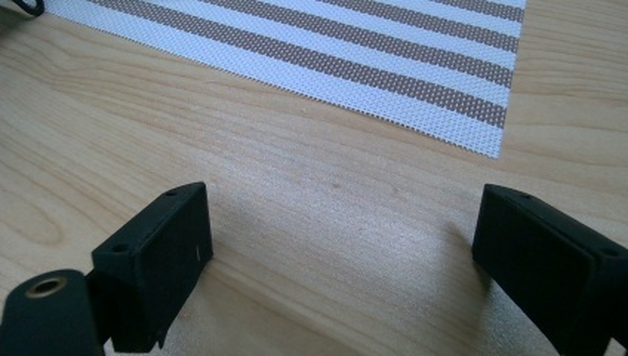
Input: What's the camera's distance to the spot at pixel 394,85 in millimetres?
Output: around 134 mm
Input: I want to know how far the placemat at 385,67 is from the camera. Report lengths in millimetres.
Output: around 139 mm
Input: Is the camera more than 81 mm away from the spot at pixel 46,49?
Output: yes
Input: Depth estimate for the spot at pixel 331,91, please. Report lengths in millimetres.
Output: around 133 mm
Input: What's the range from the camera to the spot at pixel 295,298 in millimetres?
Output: around 96 mm
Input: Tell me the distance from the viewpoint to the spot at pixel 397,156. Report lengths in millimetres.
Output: around 118 mm
